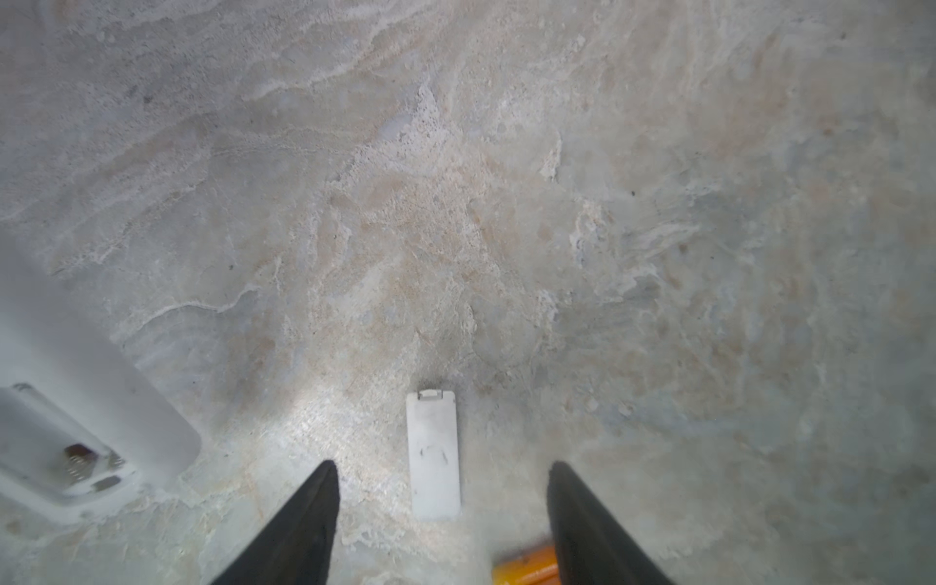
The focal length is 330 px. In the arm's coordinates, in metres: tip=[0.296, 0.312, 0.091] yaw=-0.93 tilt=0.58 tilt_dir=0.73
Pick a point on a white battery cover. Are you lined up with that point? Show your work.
White battery cover: pixel (434, 456)
Spot straight below the gripper: (447, 417)
Error right in the image ≈ -0.007 m
Error up in the image ≈ -0.017 m
Image right, in the arm's axes = (cos(yaw), sin(yaw)) = (cos(-0.93), sin(-0.93)) = (0.598, -0.802)
Image up, in the arm's axes = (-sin(yaw), cos(yaw)) = (0.802, 0.598)
Move = error right × image right + error up × image up = -0.007 × (0.598, -0.802) + (-0.017) × (0.802, 0.598) = (-0.018, -0.005) m
Target = tip + move = (0.296, 0.312) + (-0.018, -0.005) = (0.278, 0.307) m
Length of the move = √((-0.018)² + (-0.005)²) = 0.019 m
Lined up (within 0.02 m)? 0.019 < 0.02, so yes
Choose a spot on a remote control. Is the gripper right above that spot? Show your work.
Remote control: pixel (76, 440)
Spot straight below the gripper: (447, 417)
Error right in the image ≈ -0.118 m
Error up in the image ≈ 0.008 m (as if seen from straight overhead; perspective puts the point's pixel below the landing spot)
Image right, in the arm's axes = (cos(yaw), sin(yaw)) = (cos(-0.93), sin(-0.93)) = (0.598, -0.802)
Image up, in the arm's axes = (-sin(yaw), cos(yaw)) = (0.802, 0.598)
Move = error right × image right + error up × image up = -0.118 × (0.598, -0.802) + 0.008 × (0.802, 0.598) = (-0.064, 0.099) m
Target = tip + move = (0.296, 0.312) + (-0.064, 0.099) = (0.232, 0.411) m
Length of the move = √((-0.064)² + 0.099²) = 0.118 m
Lined up (within 0.02 m)? 0.118 ≥ 0.02, so no
